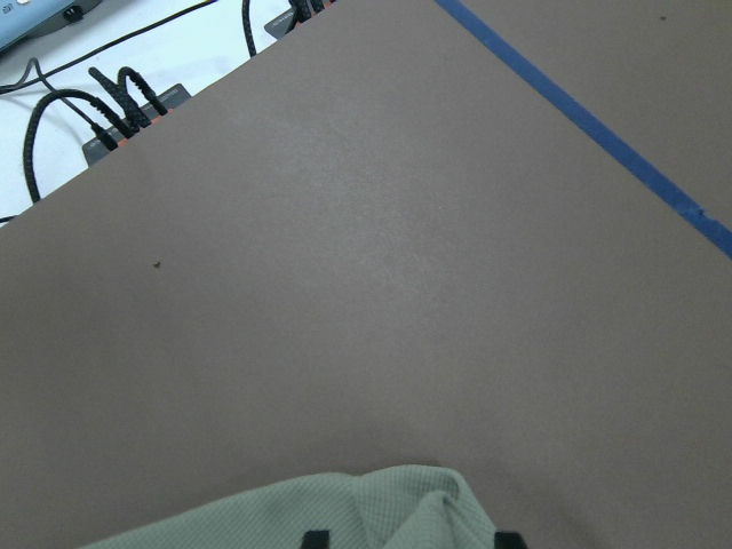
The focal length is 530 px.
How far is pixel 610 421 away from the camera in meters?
0.214

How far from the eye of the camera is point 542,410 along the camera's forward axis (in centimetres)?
21.9

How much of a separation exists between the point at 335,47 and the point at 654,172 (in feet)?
0.605

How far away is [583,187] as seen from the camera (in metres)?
0.254

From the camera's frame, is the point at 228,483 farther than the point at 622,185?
No

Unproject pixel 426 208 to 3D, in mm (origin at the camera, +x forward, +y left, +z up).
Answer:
(261, -29, 32)

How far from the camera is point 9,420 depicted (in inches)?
9.83

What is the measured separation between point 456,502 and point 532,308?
0.293ft

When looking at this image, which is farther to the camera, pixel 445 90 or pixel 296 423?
pixel 445 90

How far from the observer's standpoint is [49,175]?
0.415 metres

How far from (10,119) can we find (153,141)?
0.255 m

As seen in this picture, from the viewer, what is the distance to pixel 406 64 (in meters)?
0.295

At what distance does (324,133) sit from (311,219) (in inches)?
2.04

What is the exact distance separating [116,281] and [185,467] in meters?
0.102

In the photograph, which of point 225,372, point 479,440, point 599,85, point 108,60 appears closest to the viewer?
point 479,440

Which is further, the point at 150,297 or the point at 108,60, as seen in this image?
the point at 108,60

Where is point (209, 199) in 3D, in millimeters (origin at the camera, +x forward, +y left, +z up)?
(280, 83, 39)

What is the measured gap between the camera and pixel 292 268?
0.851 ft

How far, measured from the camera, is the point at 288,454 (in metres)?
0.227

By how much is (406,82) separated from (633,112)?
0.384 feet

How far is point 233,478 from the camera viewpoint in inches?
8.91

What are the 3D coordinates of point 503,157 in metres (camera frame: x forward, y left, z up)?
(0.266, -0.068, 0.058)

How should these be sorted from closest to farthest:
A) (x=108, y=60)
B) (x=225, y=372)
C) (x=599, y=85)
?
(x=225, y=372)
(x=599, y=85)
(x=108, y=60)
